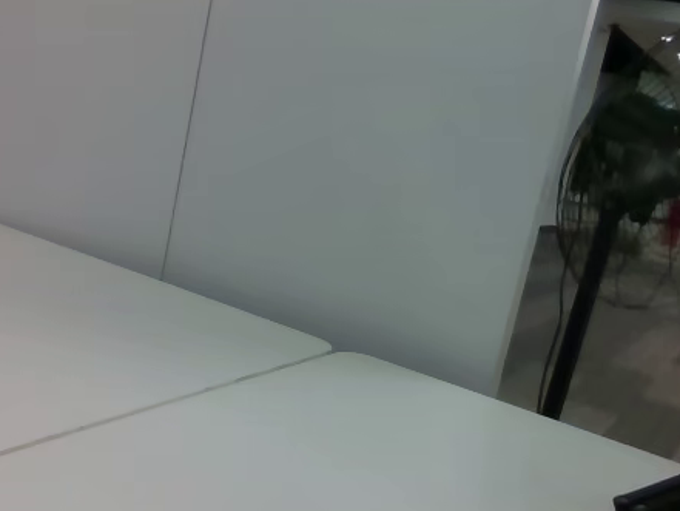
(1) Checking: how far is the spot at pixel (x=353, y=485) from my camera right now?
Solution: 0.571 m.
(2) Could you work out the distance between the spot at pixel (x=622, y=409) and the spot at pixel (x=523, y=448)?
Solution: 2.470 m.
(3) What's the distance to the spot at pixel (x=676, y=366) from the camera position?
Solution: 3.625 m.
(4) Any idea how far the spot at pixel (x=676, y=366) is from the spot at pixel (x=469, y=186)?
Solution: 3.026 m.
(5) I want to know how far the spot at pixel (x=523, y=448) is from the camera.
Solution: 0.703 m.
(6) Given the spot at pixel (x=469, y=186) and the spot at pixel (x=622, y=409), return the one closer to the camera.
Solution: The spot at pixel (x=469, y=186).
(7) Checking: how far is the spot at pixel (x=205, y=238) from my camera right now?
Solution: 0.988 m.
